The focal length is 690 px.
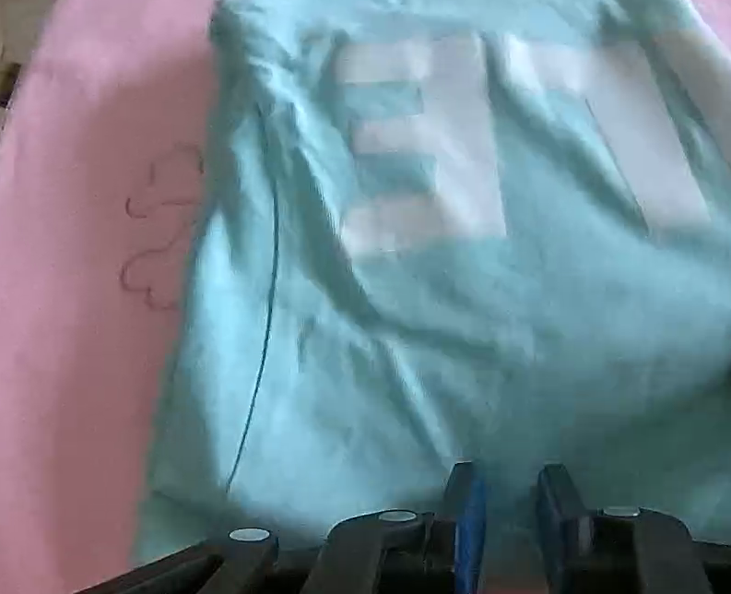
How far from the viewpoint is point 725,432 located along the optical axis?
14.7 cm

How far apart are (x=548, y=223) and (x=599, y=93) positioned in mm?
60

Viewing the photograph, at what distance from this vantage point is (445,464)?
6.33 inches

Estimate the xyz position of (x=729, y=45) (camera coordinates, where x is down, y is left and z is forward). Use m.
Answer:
(-0.104, -0.141, 0.235)

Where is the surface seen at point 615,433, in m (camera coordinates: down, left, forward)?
(0.033, -0.060, 0.155)

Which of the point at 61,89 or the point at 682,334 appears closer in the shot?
the point at 682,334

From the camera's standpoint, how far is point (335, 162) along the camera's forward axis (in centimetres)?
20.9

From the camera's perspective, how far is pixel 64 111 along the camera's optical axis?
12.07 inches

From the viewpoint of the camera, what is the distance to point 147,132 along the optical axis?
10.97 inches

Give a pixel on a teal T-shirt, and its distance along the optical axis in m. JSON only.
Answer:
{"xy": [501, 275], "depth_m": 0.182}

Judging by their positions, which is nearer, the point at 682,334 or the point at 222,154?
the point at 682,334

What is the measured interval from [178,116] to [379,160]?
0.383ft

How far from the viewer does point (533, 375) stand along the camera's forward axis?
166mm

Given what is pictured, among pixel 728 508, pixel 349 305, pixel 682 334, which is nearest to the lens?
pixel 728 508

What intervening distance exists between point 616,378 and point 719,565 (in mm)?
84

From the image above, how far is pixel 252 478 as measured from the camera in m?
0.160

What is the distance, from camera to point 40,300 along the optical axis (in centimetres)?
24.2

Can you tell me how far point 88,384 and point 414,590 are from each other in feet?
0.525
